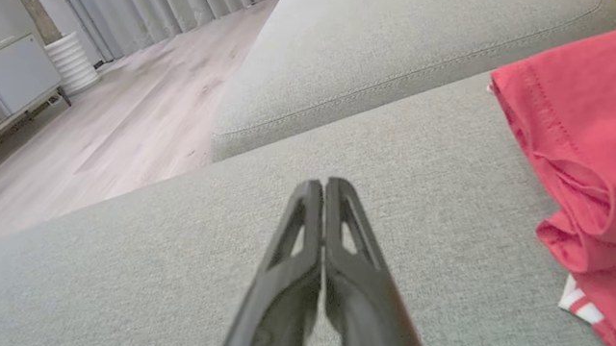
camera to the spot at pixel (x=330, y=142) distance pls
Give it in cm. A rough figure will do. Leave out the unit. 38
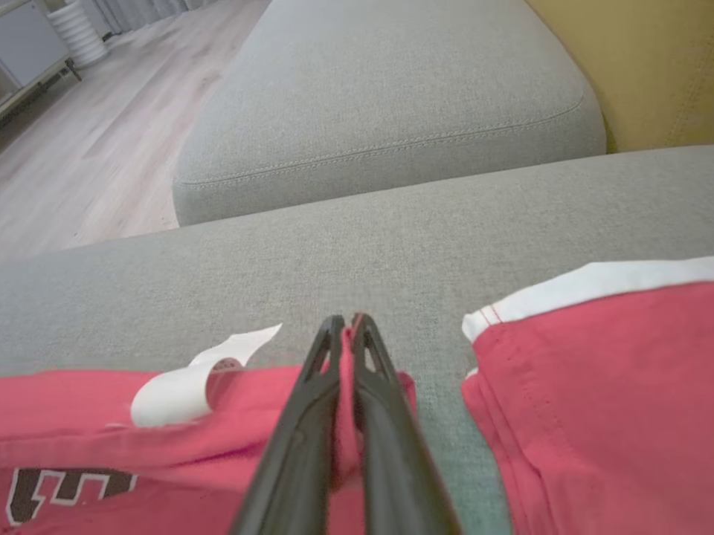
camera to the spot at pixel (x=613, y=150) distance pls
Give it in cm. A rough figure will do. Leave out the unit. 45
